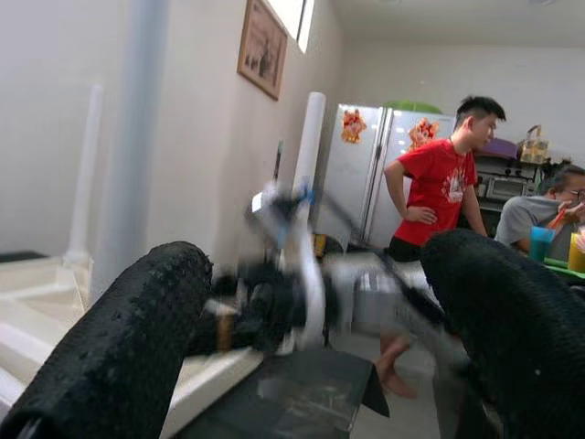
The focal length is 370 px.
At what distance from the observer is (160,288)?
0.241 feet

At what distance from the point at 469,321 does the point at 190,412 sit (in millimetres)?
391

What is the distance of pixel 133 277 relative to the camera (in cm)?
7.4

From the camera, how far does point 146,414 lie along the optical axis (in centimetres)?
6.5

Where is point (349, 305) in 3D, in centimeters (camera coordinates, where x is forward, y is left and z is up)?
(29.3, -4.2, -6.8)

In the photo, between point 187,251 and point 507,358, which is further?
point 187,251

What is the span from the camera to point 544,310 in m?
0.07

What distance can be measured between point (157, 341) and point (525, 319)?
0.219ft

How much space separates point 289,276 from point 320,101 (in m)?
0.38

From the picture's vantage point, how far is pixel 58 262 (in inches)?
27.09

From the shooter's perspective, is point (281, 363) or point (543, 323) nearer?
point (543, 323)

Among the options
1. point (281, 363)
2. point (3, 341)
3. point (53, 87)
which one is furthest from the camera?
point (53, 87)

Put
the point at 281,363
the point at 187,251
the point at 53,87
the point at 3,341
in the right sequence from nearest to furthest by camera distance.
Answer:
the point at 187,251 → the point at 3,341 → the point at 281,363 → the point at 53,87

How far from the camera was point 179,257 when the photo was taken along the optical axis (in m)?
0.08

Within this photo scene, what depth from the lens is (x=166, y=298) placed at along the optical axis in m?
0.07

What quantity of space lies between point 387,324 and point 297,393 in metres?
0.27

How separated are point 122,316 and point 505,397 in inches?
2.79

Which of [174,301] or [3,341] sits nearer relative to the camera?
[174,301]

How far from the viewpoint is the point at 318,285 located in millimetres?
290

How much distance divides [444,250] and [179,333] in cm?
6.5

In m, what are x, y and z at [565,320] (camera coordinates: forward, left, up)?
(0.062, -0.045, -0.017)

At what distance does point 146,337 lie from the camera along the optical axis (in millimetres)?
66

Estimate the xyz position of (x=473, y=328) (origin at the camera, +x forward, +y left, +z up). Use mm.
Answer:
(78, -37, -23)
